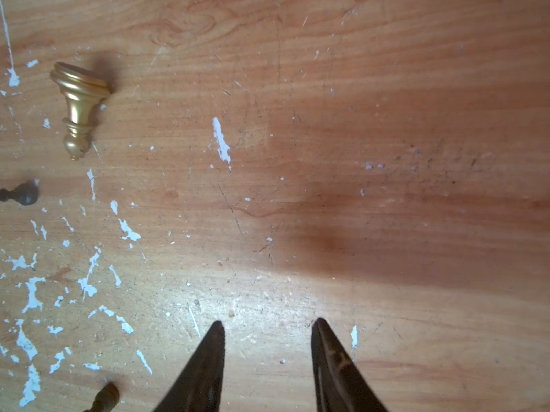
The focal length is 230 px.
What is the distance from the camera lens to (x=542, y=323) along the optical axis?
0.127 m

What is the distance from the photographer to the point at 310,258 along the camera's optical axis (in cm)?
14.5

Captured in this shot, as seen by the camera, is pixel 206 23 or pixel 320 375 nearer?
pixel 320 375

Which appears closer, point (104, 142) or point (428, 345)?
point (428, 345)

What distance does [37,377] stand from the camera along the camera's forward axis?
186 mm

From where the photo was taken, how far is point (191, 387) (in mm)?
64

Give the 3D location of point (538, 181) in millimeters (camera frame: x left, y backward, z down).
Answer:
(-137, -123, -12)

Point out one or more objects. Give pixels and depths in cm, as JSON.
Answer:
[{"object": "dark pawn", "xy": [14, 194], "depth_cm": 16.4}]

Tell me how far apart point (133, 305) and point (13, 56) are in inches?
7.85

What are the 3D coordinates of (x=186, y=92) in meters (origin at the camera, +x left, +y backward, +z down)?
(0.059, -0.150, -0.070)

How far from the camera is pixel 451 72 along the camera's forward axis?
125 millimetres

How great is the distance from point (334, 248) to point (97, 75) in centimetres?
18.5

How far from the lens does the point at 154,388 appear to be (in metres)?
0.169

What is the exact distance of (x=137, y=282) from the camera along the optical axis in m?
0.166

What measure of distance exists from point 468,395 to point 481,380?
11 mm

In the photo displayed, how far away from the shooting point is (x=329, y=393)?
0.079 m

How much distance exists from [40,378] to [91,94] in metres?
0.214

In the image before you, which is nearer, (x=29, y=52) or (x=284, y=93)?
(x=284, y=93)
